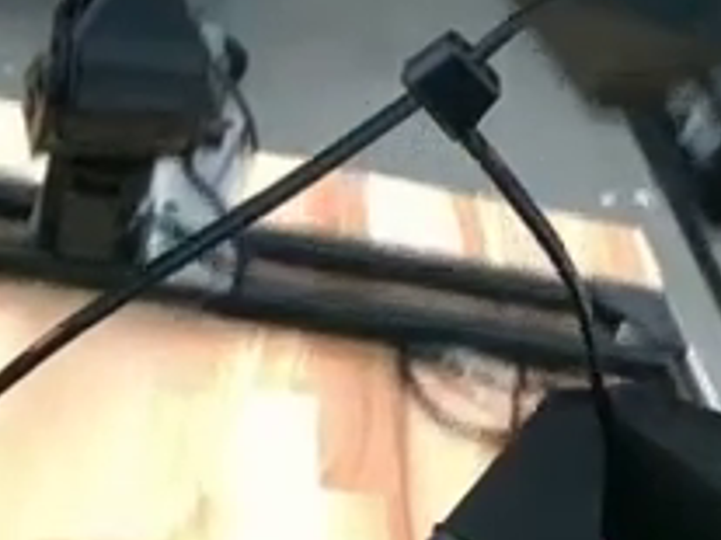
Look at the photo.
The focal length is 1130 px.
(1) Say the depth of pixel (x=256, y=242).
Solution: 0.699 m
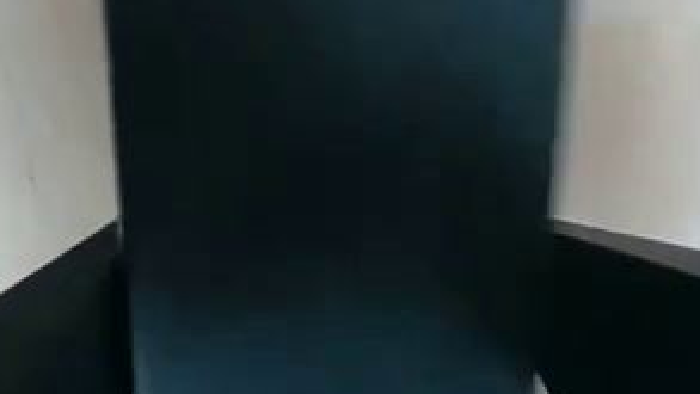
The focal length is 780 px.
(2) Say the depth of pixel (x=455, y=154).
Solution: 0.086 m
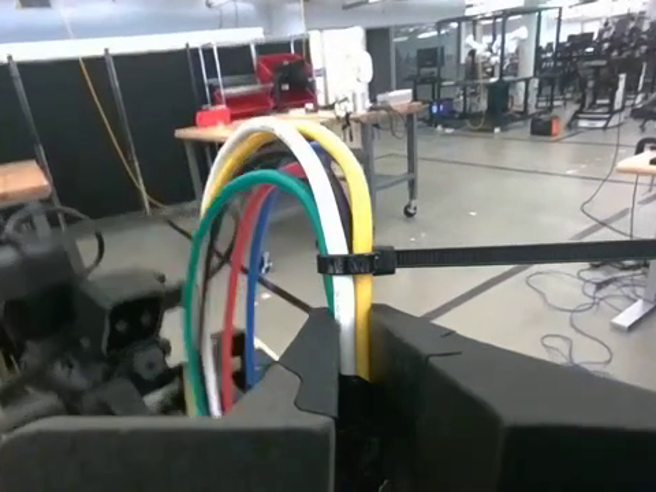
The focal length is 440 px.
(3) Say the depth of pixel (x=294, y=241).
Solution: 3.758 m
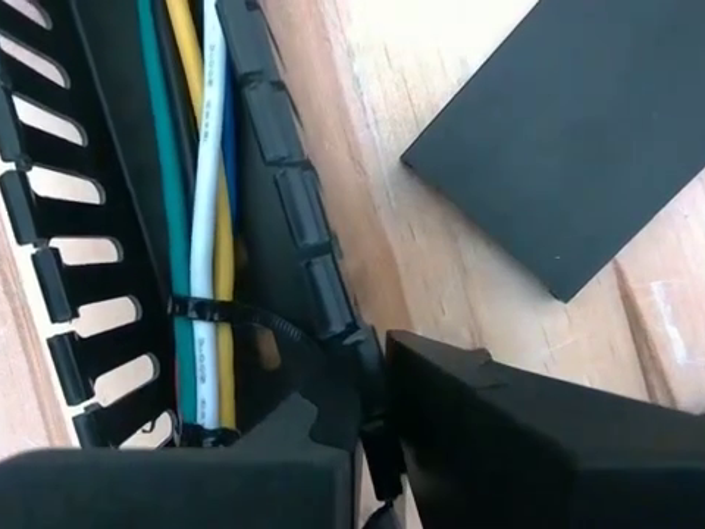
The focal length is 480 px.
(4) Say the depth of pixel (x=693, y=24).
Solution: 0.108 m
